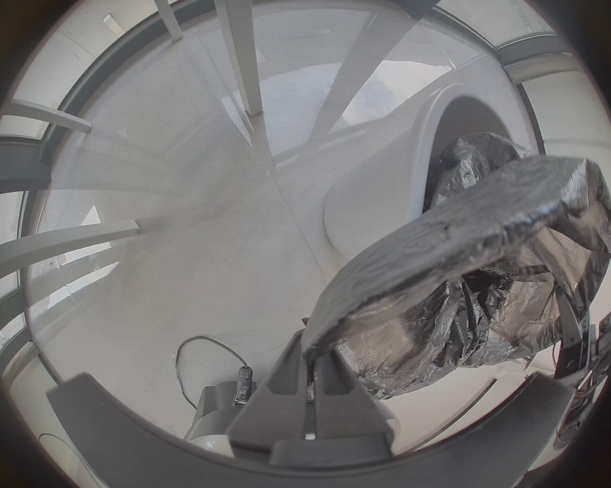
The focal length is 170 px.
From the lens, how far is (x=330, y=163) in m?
0.286

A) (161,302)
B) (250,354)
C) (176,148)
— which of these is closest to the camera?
(176,148)

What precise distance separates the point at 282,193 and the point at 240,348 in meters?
0.355

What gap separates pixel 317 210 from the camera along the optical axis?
0.301 metres

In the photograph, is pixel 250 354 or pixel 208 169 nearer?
pixel 208 169

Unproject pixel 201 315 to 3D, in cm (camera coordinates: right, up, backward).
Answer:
(-22.4, -15.4, -30.4)

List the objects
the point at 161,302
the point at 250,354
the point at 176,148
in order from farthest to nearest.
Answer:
the point at 250,354, the point at 161,302, the point at 176,148

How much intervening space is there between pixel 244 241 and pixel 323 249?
0.487 ft

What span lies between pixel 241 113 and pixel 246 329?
437 millimetres

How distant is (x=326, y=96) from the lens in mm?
254

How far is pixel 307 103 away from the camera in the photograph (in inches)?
9.97

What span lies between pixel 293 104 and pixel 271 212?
21.3 cm

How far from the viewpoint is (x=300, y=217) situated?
0.299 m

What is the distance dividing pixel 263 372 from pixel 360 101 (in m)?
0.677

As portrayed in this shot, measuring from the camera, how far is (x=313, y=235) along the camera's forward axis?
0.308m

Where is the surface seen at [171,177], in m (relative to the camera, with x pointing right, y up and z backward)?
(-0.249, 0.127, -0.242)

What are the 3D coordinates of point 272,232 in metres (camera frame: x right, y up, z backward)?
(-0.059, 0.022, -0.295)

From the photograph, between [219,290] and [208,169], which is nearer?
[208,169]

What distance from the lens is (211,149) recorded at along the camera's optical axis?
0.809 feet

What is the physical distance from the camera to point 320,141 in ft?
0.901

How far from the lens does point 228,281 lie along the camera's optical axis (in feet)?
0.982

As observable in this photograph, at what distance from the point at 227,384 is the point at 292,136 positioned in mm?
549
